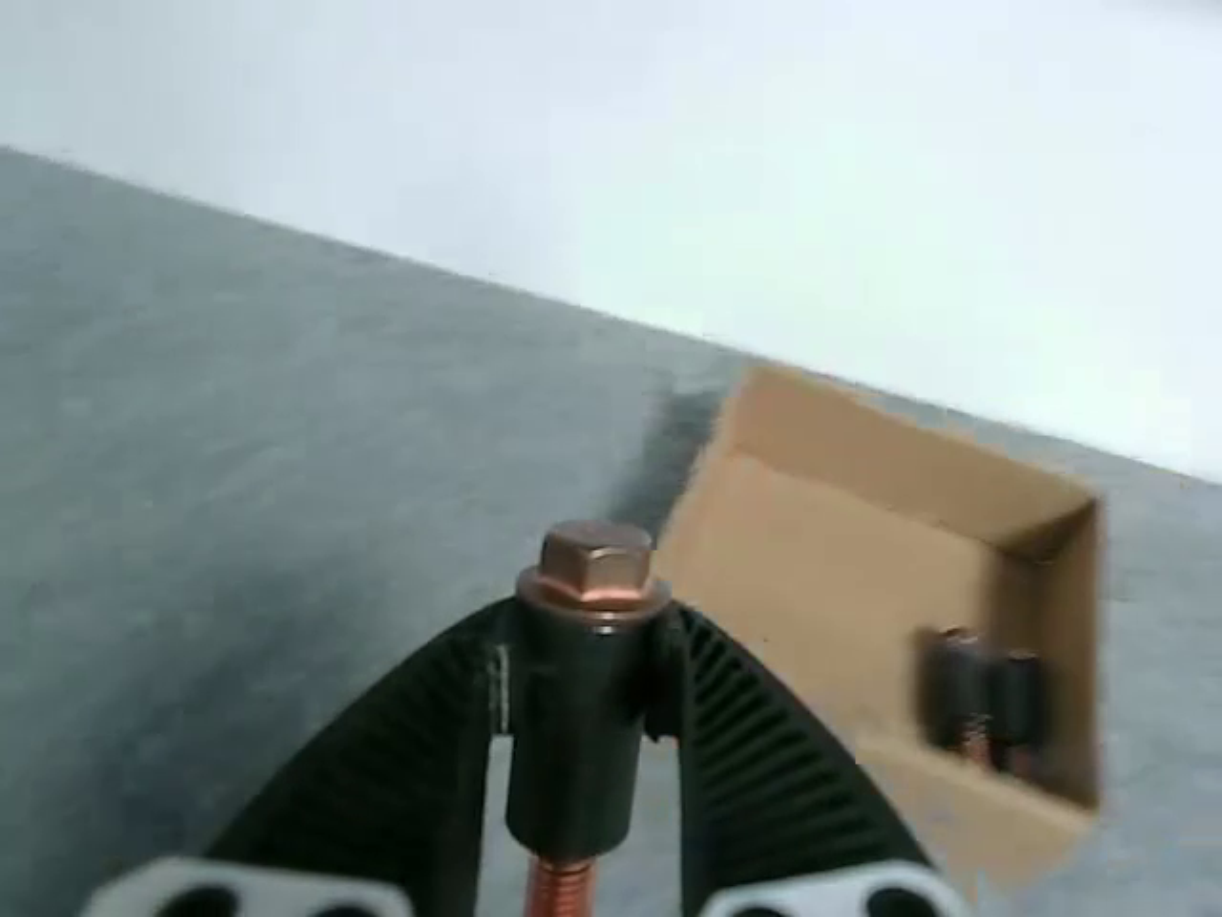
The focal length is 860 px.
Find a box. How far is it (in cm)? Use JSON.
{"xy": [837, 526], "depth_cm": 38.9}
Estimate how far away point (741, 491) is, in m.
0.395
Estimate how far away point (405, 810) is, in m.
0.085
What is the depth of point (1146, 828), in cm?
30.7
